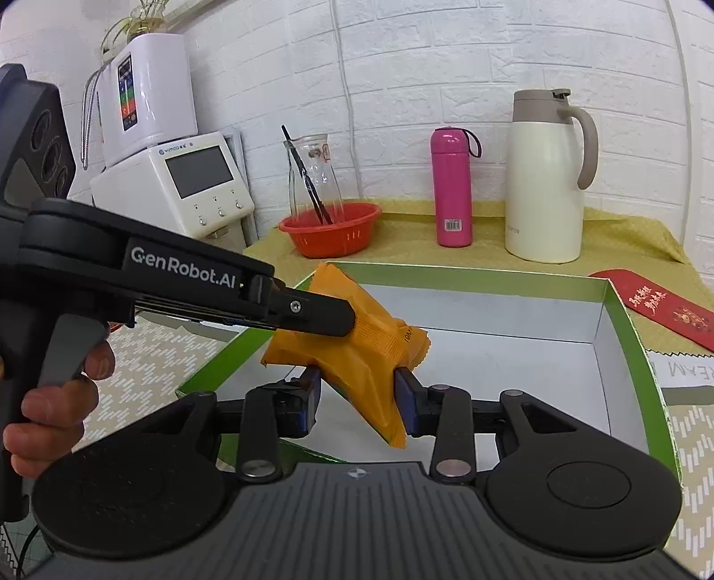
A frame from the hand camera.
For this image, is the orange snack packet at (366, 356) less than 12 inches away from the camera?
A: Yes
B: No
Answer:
A: Yes
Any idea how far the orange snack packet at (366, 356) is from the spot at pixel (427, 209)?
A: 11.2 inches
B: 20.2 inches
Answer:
B: 20.2 inches
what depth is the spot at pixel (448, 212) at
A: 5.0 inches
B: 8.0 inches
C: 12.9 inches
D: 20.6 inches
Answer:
D: 20.6 inches
